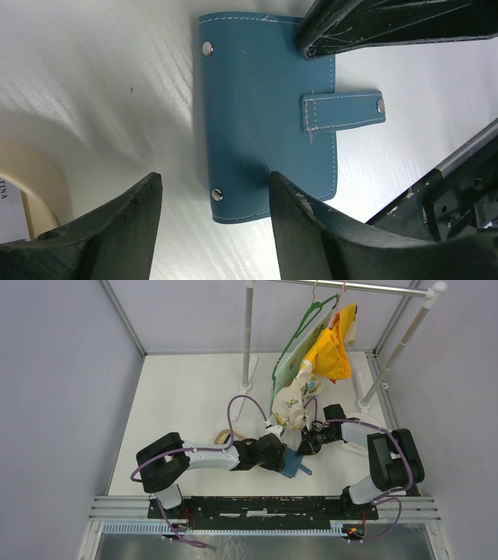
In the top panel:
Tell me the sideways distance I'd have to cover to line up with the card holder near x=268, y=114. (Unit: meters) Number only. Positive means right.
0.028
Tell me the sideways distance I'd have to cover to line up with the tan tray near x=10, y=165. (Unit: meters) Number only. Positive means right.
-0.073
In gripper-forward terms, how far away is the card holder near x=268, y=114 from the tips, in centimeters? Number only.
2.6
